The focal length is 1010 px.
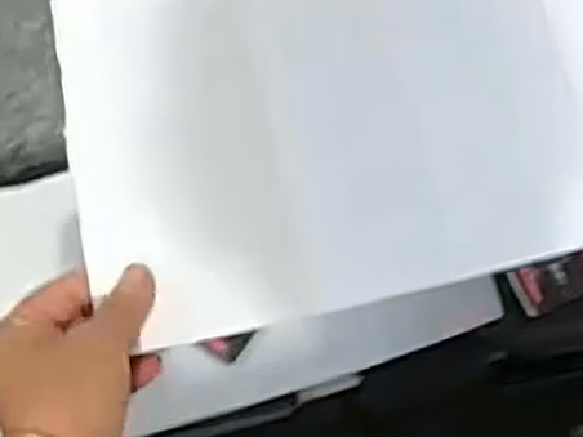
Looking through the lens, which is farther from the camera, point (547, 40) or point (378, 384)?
point (378, 384)

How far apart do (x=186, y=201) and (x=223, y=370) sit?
0.161 meters

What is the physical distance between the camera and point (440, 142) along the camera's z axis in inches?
20.73

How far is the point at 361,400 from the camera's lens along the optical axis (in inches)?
28.01

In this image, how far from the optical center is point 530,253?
520 mm

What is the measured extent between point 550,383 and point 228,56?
36.0cm

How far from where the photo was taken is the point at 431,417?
716 millimetres

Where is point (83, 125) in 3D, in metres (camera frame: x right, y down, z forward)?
(-0.097, -0.044, 0.481)

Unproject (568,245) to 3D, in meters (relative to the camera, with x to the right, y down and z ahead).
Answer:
(0.143, 0.014, 0.517)

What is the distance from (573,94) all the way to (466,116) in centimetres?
5.8

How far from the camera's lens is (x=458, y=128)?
52.7cm

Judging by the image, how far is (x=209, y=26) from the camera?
502 millimetres

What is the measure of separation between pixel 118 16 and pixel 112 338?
156 mm

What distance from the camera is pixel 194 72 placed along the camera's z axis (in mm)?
498

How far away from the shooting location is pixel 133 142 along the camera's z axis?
0.487 metres

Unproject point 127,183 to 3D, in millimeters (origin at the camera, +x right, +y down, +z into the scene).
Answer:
(-77, -17, 485)

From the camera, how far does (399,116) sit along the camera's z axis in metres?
0.527

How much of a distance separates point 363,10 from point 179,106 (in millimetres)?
110

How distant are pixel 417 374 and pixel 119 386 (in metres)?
0.330

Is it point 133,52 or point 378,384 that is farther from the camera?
point 378,384
